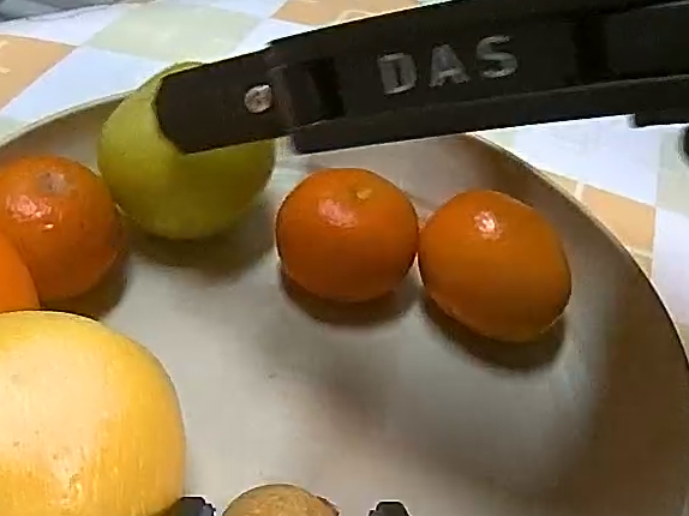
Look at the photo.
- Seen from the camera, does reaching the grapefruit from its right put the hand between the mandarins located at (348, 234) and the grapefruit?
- Yes.
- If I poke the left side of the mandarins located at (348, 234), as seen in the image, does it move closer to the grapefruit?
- No.
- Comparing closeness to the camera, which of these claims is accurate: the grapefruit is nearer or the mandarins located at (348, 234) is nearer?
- The grapefruit is nearer.
